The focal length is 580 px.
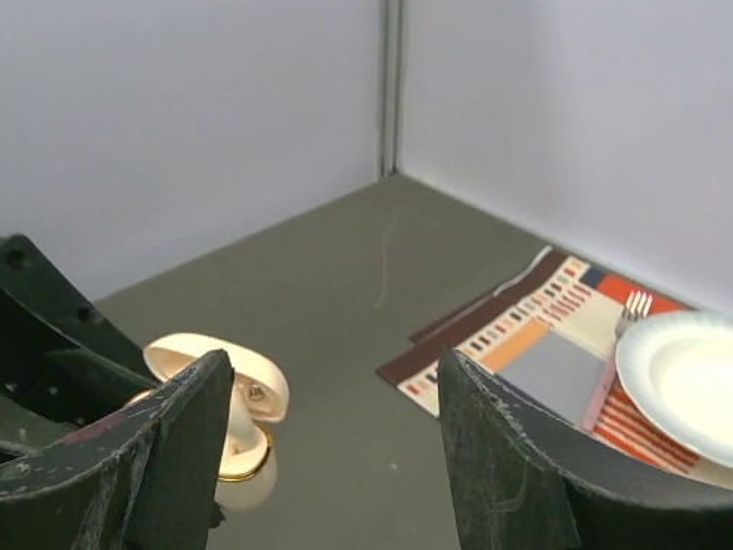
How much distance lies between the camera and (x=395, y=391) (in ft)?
1.858

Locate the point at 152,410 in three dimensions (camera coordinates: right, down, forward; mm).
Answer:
(-37, 24, 99)

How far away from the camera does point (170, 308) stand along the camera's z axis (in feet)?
2.200

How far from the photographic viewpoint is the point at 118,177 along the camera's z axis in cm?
69.3

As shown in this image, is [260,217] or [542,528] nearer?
[542,528]

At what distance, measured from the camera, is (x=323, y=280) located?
718 mm

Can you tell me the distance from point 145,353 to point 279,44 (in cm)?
66.6

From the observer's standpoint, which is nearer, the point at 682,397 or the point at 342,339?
the point at 682,397

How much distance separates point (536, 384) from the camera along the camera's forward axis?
574 mm

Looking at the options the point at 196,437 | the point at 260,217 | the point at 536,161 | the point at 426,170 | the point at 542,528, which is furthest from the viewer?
the point at 426,170

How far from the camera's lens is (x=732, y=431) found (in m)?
0.512

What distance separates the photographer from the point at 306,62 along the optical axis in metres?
0.810

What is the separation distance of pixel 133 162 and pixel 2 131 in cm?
14.6

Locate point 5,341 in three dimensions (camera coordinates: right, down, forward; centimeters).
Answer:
(-13.4, 2.5, 20.8)

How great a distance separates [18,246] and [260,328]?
439 mm

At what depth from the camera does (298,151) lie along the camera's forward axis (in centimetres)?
87.1

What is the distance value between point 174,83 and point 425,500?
0.548 metres

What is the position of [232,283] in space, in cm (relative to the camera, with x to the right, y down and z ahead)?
(-16.6, 1.1, 71.0)

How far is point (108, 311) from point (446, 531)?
45.2cm

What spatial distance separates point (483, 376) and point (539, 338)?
0.535 meters

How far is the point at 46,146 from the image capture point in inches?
24.43

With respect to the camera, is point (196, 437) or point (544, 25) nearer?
point (196, 437)

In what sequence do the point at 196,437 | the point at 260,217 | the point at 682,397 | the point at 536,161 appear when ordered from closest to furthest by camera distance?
the point at 196,437 → the point at 682,397 → the point at 536,161 → the point at 260,217
